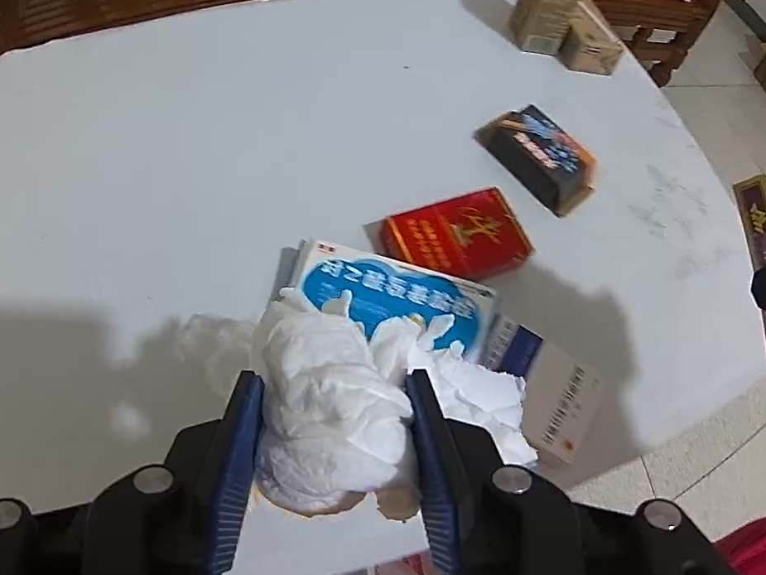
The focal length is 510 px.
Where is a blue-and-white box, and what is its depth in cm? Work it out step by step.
Position in the image: (392, 301)
Opposite edges: (295, 272), (488, 328)
Size in pixels = √((488 − 295)² + (328 − 272)²) = 201 px
Physical size ≈ 11.0 cm
Distance from the camera = focal length × physical size / size in pixels = 510 × 11.0 / 201 = 27.9 cm
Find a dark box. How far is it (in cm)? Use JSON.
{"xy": [538, 156], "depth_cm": 34.3}
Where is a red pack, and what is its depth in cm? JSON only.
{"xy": [458, 232], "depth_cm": 31.1}
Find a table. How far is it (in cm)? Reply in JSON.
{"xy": [48, 214], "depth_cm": 32.1}
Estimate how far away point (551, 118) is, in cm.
40.0
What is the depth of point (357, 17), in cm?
44.4
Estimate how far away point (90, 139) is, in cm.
35.5
